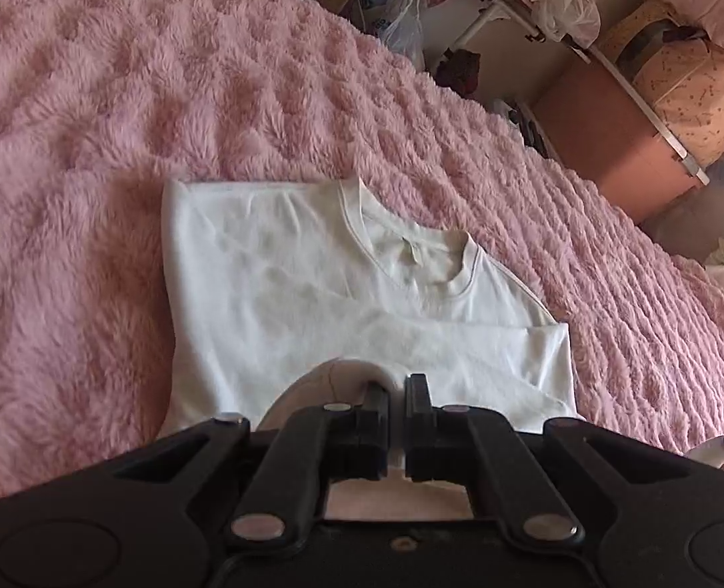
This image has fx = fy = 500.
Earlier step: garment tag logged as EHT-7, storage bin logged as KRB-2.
How far from the camera would you say the pink storage box at pixel x=606, y=130 is in mm? Roughly is fine. Number only. Answer: 1435
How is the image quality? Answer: The image is somewhat soft and grainy, with dim, uneven indoor light.
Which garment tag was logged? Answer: The garment tag was logged as EHT-7.
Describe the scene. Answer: A pale top with a round neckline lies partly folded on a fluffy pink blanket, with a black gripper in the foreground. Behind the blanket are plastic bags, a pinkish-orange box-like object and other household clutter.
The fluffy pink blanket at pixel x=26, y=130 is how far from the camera in mm? Roughly is fine. Number only. Answer: 303
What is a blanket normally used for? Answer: Keeping warm in bed
